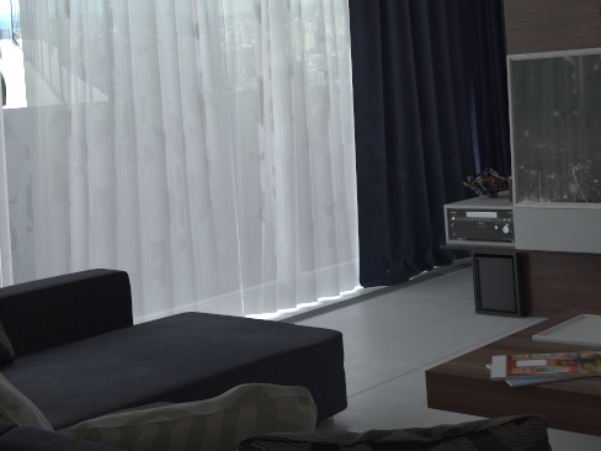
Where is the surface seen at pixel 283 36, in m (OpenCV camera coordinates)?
(-0.09, -0.96, 5.52)

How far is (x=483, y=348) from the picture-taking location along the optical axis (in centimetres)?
320

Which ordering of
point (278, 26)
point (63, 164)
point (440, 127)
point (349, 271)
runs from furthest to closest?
1. point (440, 127)
2. point (349, 271)
3. point (278, 26)
4. point (63, 164)

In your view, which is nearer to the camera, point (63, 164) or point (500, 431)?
point (500, 431)

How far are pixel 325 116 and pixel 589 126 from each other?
157 cm

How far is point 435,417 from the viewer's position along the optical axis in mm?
3751

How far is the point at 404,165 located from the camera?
6310 mm

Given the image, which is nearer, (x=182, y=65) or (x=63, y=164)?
(x=63, y=164)

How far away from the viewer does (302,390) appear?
1.86 m

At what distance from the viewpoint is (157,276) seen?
505 cm

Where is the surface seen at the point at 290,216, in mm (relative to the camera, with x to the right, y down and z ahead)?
(-51, -50, 5613)

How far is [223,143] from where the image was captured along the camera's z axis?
528 cm

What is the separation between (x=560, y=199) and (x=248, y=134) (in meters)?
1.57

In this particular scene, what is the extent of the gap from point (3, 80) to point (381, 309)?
6.94 feet

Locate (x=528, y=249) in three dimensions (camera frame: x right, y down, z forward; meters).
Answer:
(1.04, 0.11, 4.95)

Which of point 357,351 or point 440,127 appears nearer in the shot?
point 357,351

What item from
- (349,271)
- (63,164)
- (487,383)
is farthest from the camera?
(349,271)

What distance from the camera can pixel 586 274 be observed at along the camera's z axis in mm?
4832

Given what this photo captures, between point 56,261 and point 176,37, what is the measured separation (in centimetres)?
115

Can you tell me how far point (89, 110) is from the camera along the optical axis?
4.76m

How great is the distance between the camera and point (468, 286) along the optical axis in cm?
588

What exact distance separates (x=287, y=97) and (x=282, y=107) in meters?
0.06

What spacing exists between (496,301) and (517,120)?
852 millimetres
